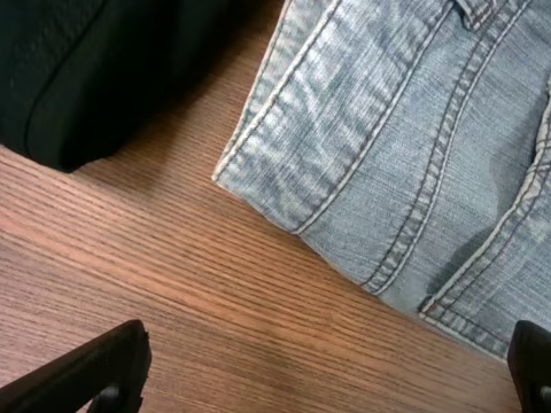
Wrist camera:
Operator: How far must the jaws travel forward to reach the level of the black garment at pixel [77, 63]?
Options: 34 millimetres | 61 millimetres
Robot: 61 millimetres
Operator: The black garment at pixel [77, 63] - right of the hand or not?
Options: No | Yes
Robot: No
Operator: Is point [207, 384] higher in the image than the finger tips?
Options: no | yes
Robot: no
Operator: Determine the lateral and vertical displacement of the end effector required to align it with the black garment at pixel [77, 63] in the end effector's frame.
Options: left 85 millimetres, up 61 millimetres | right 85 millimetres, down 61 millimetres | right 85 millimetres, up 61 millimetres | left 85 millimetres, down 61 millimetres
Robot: left 85 millimetres, up 61 millimetres
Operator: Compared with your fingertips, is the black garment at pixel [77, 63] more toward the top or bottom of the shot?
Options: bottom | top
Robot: top
